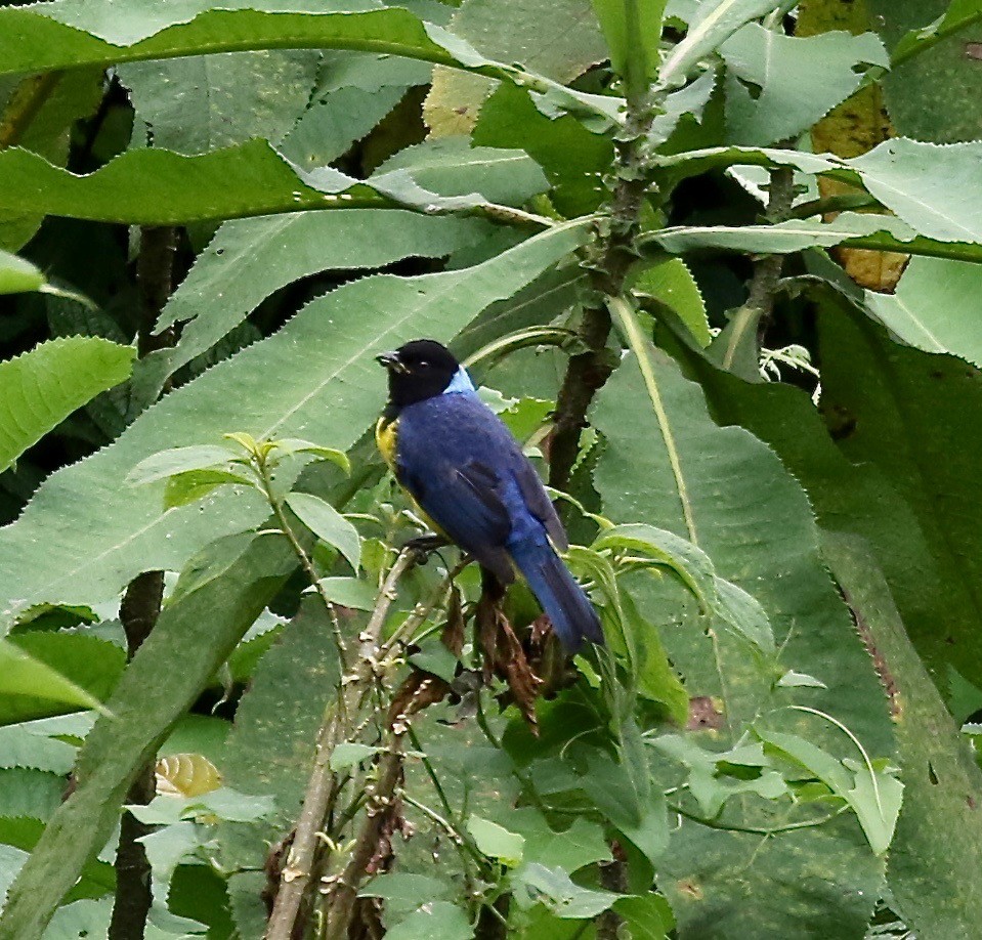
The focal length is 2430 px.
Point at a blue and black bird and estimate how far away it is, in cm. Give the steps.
Position in the image: (476, 481)
Endpoints: (387, 352), (593, 641)
Apparent size = sqrt((593 - 387)**2 + (641 - 352)**2) = 355 px
Actual size ~ 22.1 cm
Distance from the camera = focal length * actual size / apparent size = 2430 * 22.1 / 355 = 151.3 cm
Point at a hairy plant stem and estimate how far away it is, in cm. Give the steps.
Position in the image: (604, 286)
Endpoints: (561, 510), (647, 98)
Apparent size = sqrt((647 - 561)**2 + (510 - 98)**2) = 421 px
Actual size ~ 25.0 cm
Distance from the camera = focal length * actual size / apparent size = 2430 * 25.0 / 421 = 144.3 cm
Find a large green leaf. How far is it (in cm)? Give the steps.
Position in the image: (295, 258)
Endpoints: (163, 310), (479, 221)
Apparent size = sqrt((479 - 163)**2 + (310 - 221)**2) = 328 px
Actual size ~ 20.3 cm
Distance from the camera = focal length * actual size / apparent size = 2430 * 20.3 / 328 = 150.4 cm
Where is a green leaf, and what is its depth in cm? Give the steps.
Position in the image: (802, 618)
Endpoints: (633, 327), (797, 931)
Apparent size = sqrt((797 - 633)**2 + (931 - 327)**2) = 626 px
Actual size ~ 34.7 cm
Distance from the camera = focal length * actual size / apparent size = 2430 * 34.7 / 626 = 134.7 cm
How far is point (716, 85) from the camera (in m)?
1.528
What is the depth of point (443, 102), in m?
1.648
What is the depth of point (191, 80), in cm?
151.3
